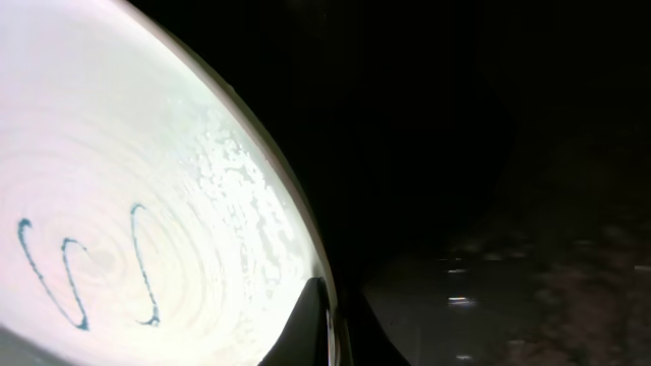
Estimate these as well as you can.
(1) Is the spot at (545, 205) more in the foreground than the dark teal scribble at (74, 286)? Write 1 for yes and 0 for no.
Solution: 1
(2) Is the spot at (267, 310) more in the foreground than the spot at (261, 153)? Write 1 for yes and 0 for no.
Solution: 0
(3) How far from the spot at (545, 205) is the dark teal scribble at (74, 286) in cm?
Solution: 16.9
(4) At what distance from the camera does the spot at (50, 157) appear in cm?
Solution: 10.9
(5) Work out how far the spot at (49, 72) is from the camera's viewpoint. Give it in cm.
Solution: 9.6
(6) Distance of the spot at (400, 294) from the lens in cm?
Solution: 10.0
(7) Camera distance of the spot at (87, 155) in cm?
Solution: 10.5
